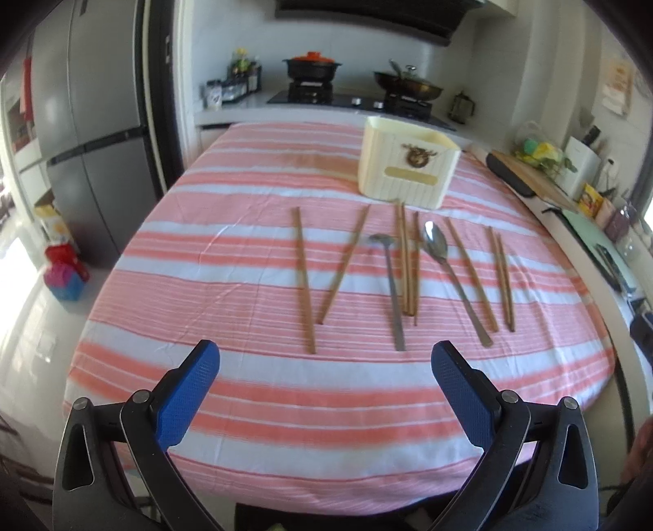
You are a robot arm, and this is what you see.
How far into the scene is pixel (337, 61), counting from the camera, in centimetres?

about 97.1 centimetres

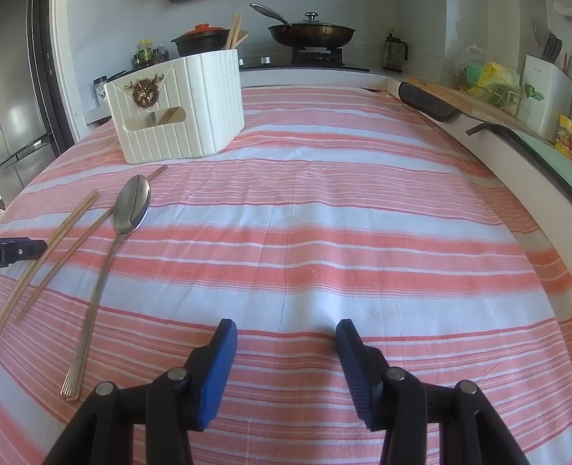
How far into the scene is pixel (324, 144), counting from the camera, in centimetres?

about 29.3 centimetres

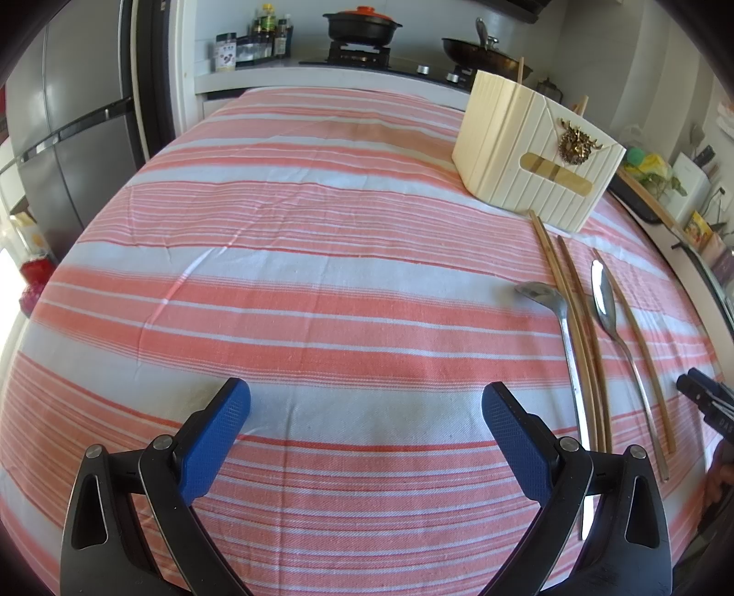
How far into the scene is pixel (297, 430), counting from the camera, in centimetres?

about 10.4 centimetres

